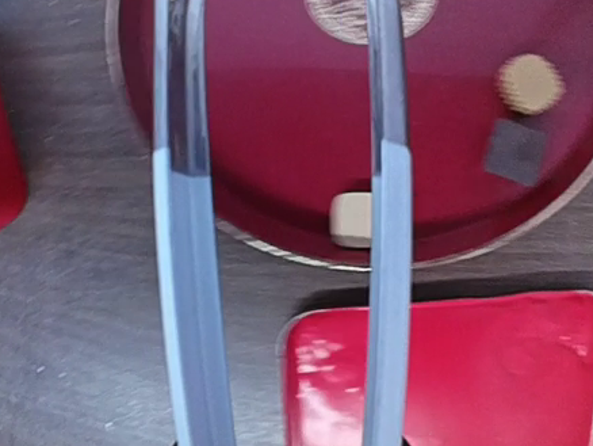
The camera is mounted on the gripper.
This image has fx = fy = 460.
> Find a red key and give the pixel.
I can't spot any red key.
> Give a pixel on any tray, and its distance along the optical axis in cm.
x=251, y=76, 24.6 cm
